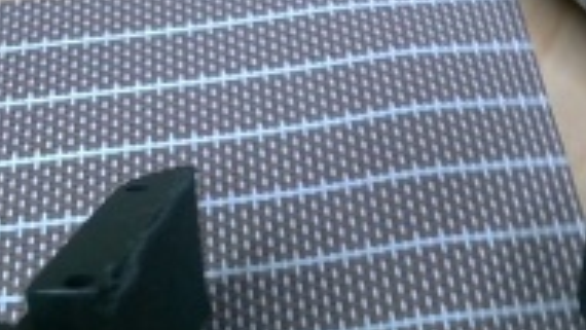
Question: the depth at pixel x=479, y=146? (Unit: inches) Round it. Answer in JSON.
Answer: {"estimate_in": 5}

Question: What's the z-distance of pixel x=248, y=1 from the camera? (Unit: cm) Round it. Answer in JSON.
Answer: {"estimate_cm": 14}

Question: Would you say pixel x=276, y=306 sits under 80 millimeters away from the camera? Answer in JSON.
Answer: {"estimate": false}

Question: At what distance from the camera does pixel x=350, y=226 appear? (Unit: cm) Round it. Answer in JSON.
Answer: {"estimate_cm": 11}

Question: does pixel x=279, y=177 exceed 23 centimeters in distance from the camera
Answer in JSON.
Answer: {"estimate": false}

